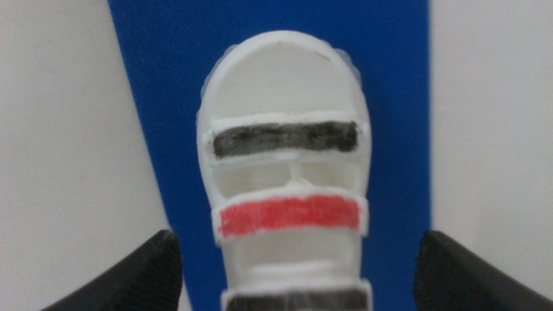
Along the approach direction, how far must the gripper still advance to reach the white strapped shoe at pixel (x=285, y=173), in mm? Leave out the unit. 7
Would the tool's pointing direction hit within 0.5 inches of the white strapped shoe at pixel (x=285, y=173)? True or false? False.
